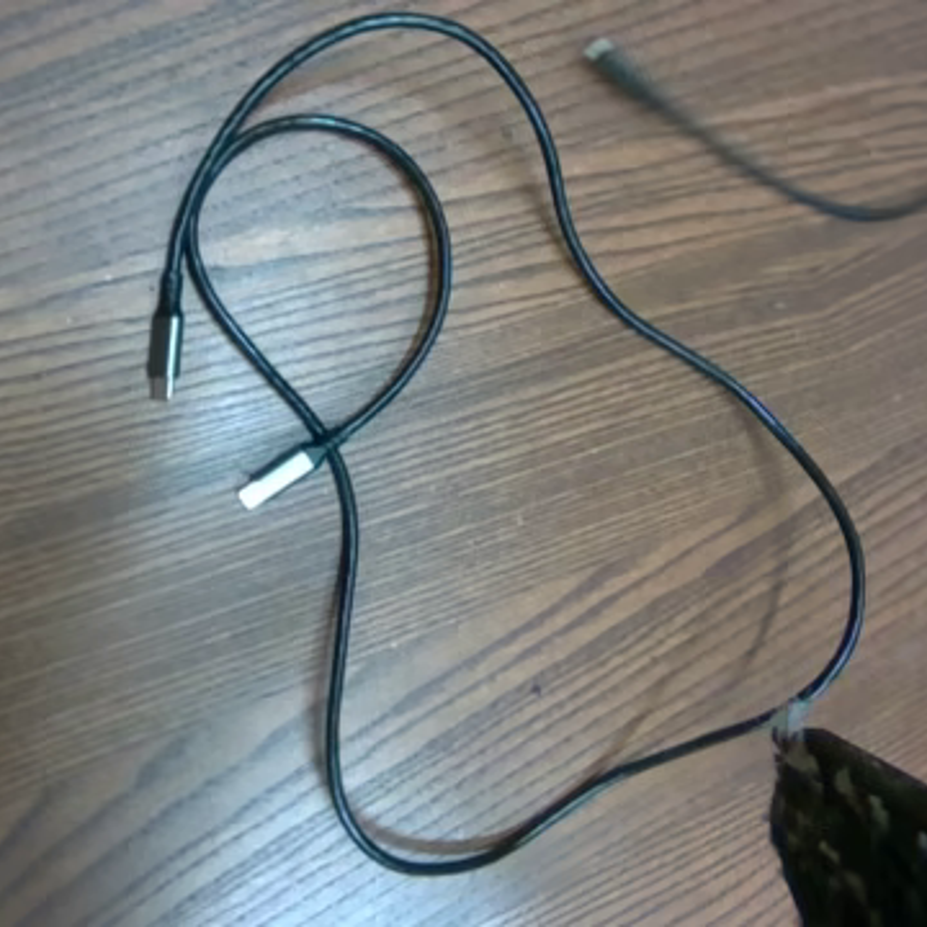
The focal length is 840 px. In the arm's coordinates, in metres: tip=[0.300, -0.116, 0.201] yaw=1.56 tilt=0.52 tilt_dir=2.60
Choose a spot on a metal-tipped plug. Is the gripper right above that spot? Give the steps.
Metal-tipped plug: at (276, 477)
Spot straight below the gripper: (210, 547)
Error right in the picture ≈ 0.023 m
Error up in the picture ≈ 0.025 m
Picture right, in the arm's axes = (cos(yaw), sin(yaw)) = (cos(1.56), sin(1.56)) = (0.011, 1.000)
Picture up, in the arm's axes = (-sin(yaw), cos(yaw)) = (-1.000, 0.011)
Move = error right × picture right + error up × picture up = 0.023 × (0.011, 1.000) + 0.025 × (-1.000, 0.011) = (-0.025, 0.023) m
New position = tip + move = (0.300, -0.116) + (-0.025, 0.023) = (0.275, -0.093) m
Distance to move = √((-0.025)² + 0.023²) = 0.034 m
Lined up (within 0.02 m)? 0.034 ≥ 0.02, so no
